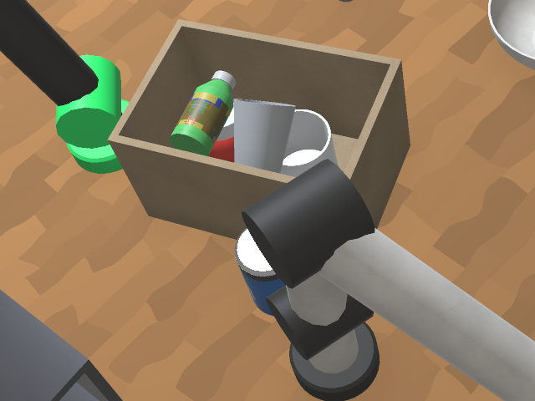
> does the bottle seen at <205, 115> exceed 200 centimeters in distance from the camera
A) Yes B) No
B
> does the surface at <62, 99> exceed 300 centimeters in distance from the camera
A) Yes B) No
B
> does the cup seen at <262, 133> exceed 200 centimeters in distance from the camera
A) No B) Yes
A
> does the surface at <483, 301> exceed 80 centimeters in distance from the camera
A) No B) Yes
B
> does the surface at <241, 281> exceed 300 centimeters in distance from the camera
A) Yes B) No
B
> does the surface at <373, 373> exceed 180 centimeters in distance from the camera
A) Yes B) No
B
> Depth ordering question: the surface at <271, 232> in front of the surface at <285, 68> relative to the camera?
A) No B) Yes
B
